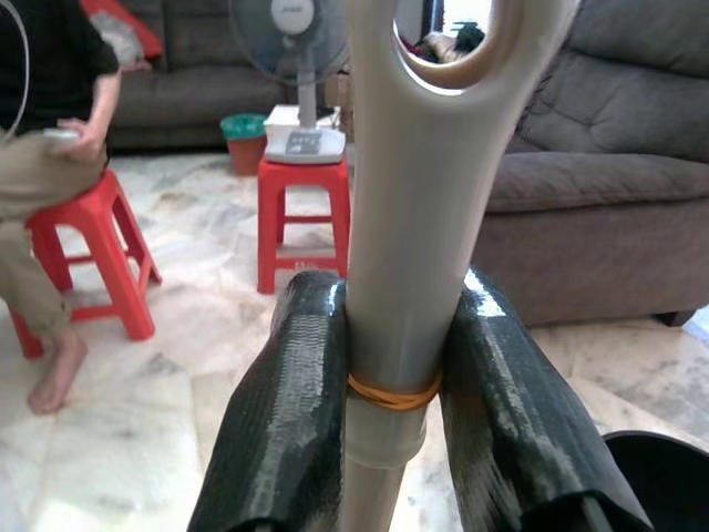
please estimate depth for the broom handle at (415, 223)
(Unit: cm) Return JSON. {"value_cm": 6.5}
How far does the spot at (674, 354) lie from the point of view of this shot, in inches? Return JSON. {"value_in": 47.7}
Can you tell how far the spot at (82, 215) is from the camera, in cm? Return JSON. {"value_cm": 105.1}
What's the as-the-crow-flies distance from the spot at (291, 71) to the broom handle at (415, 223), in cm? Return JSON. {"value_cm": 116.9}
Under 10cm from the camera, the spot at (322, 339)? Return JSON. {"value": true}
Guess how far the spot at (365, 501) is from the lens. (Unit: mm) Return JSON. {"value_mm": 115}
